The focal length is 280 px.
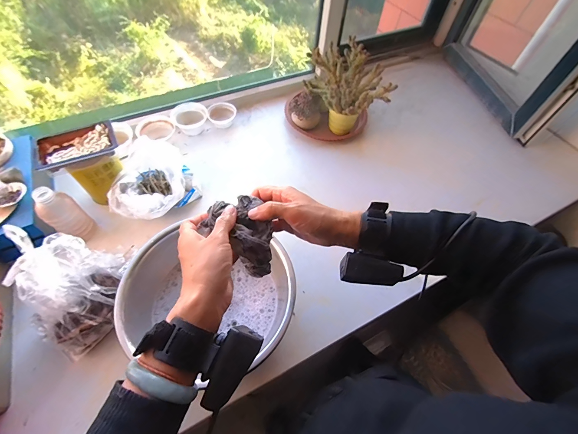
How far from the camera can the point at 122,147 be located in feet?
2.441

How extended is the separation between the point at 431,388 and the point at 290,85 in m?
1.042

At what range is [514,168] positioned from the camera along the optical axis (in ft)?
2.818

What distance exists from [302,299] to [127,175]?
19.19 inches

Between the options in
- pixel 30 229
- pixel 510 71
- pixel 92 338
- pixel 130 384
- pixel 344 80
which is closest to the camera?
pixel 130 384

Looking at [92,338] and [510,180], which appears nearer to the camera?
[92,338]

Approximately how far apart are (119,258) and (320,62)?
665 millimetres

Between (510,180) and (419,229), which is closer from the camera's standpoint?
(419,229)

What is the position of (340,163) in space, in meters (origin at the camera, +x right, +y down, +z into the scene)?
(0.146, -0.151, 0.803)

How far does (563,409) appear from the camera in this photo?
19.2cm

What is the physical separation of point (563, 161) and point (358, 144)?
1.956ft

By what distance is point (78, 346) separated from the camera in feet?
1.604

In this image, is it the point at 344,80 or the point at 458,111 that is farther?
the point at 458,111

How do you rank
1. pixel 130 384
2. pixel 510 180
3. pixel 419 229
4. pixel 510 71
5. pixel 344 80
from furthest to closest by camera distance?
1. pixel 510 71
2. pixel 510 180
3. pixel 344 80
4. pixel 419 229
5. pixel 130 384

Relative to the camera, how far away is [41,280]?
424mm

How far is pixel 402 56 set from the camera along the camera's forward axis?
3.567 feet

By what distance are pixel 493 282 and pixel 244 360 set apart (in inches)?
11.27

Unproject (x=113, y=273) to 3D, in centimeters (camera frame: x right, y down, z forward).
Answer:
(-29.8, 9.6, 47.9)

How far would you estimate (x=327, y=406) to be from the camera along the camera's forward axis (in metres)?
0.412

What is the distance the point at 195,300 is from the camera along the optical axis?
0.255m

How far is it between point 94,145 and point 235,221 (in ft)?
1.452

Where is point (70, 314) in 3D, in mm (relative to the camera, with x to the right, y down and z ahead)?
(-347, 155, 448)

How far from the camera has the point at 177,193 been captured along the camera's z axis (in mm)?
618
